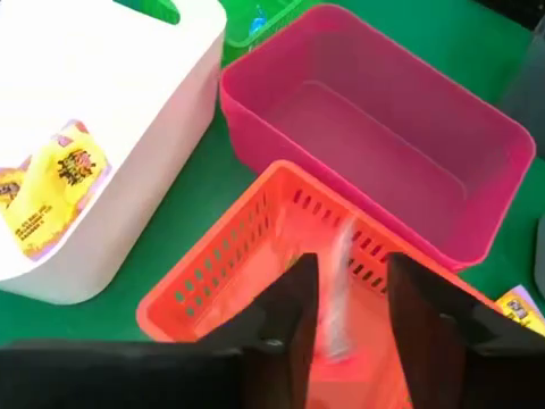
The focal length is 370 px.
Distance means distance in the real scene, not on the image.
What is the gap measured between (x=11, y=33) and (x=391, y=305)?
0.909ft

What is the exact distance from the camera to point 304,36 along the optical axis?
270 mm

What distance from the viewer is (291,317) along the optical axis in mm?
67

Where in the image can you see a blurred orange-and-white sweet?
(336,298)

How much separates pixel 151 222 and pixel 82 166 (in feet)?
0.17

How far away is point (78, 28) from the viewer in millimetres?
271

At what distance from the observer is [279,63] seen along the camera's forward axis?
26.5cm

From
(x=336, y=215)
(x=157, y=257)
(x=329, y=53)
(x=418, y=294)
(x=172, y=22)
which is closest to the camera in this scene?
(x=418, y=294)

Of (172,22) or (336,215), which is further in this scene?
(172,22)

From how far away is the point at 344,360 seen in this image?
8.36 inches

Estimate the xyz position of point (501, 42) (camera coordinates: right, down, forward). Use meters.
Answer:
(0.255, -0.181, 0.387)

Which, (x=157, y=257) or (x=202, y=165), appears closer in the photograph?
(x=157, y=257)

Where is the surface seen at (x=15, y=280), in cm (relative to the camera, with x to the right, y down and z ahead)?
(-9.8, 2.9, 14.9)

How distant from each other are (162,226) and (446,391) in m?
0.21

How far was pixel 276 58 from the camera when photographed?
0.851 feet

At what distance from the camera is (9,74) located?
24.9 cm

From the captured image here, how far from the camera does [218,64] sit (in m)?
0.23

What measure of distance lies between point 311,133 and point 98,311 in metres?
0.19
